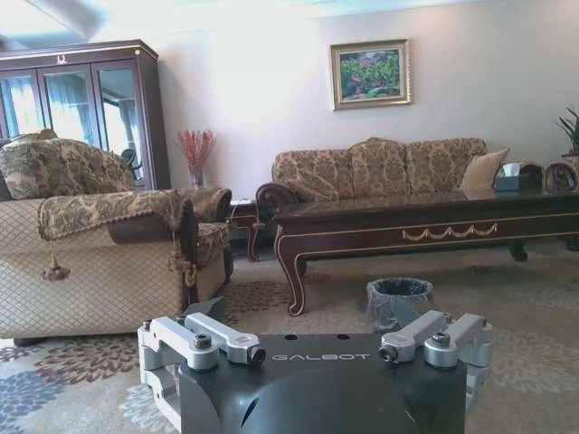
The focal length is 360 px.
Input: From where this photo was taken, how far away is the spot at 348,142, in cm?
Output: approx. 370.7 centimetres
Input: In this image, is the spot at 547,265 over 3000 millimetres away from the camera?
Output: no
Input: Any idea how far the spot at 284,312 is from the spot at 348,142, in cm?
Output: approx. 236.5 centimetres
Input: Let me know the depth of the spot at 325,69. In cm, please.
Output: approx. 362.7 centimetres
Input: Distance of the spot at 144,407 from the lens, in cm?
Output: approx. 110.9 centimetres
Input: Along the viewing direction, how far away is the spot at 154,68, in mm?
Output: approx. 3566 millimetres
